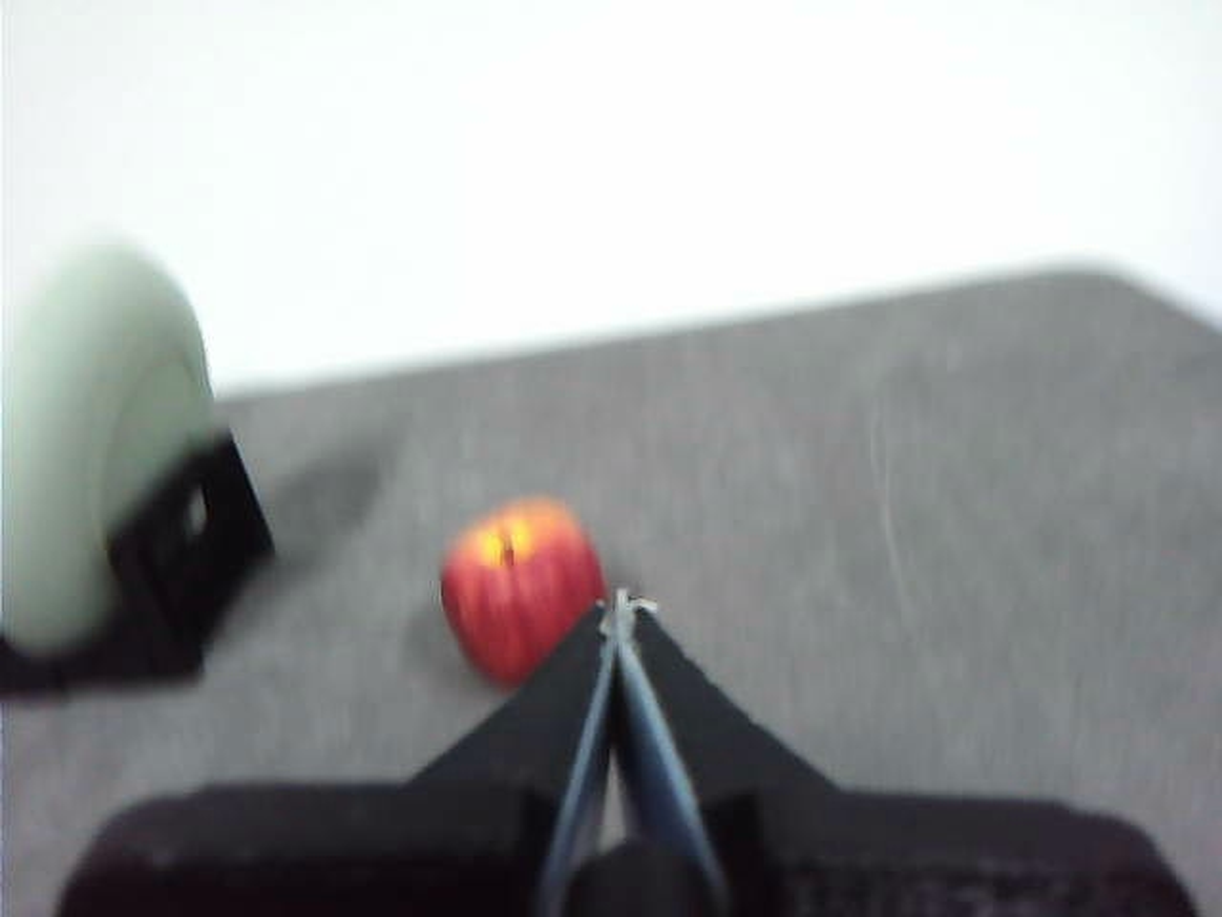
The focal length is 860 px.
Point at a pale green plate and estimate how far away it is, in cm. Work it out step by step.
Position in the image: (86, 440)
Edges: (105, 617), (110, 248)
Size in pixels = √((110 − 105)² + (617 − 248)²) = 369 px
True size ≈ 17.3 cm
Distance from the camera = focal length × true size / size in pixels = 860 × 17.3 / 369 = 40.3 cm
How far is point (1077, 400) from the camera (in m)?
0.546
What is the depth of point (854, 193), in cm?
73.4
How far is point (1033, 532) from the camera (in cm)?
43.0
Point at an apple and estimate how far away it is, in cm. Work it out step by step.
Position in the image: (520, 583)
Edges: (458, 641), (577, 522)
Size in pixels = √((577 − 458)² + (641 − 522)²) = 168 px
True size ≈ 7.4 cm
Distance from the camera = focal length × true size / size in pixels = 860 × 7.4 / 168 = 37.9 cm
